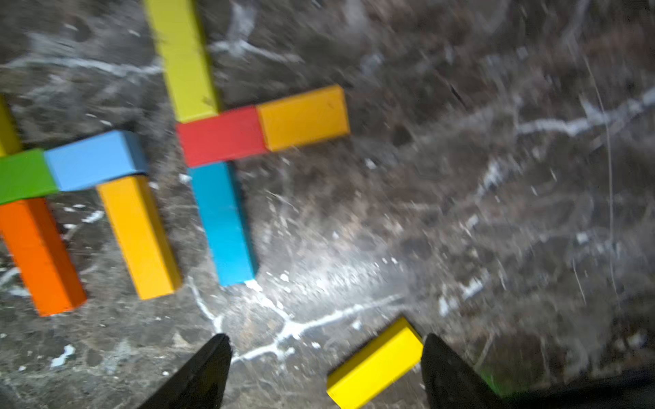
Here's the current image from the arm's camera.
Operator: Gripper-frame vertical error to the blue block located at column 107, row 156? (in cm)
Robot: The up/down offset of the blue block located at column 107, row 156 from the tool axis, in the gripper frame, is 4.4 cm up.
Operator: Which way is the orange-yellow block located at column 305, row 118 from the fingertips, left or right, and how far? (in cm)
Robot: Roughly 1.5 cm left for the orange-yellow block located at column 305, row 118.
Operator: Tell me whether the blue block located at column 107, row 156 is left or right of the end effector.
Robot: Going by the photo, left.
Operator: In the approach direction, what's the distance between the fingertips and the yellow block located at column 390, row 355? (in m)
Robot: Something like 0.060 m.
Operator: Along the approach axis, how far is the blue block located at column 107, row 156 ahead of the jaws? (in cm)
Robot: Roughly 10.3 cm.
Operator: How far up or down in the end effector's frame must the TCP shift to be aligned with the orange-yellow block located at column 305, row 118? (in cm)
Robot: For the arm to point straight at the orange-yellow block located at column 305, row 118, its up/down shift in gripper coordinates is 6.8 cm up.
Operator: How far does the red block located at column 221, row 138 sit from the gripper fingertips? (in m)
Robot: Close to 0.143 m.
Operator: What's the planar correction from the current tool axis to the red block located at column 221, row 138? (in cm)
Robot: The sideways and vertical offset from the gripper's axis to the red block located at column 221, row 138 is 7.6 cm left and 5.6 cm up.
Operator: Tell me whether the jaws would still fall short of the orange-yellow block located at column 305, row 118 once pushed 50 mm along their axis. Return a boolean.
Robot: true
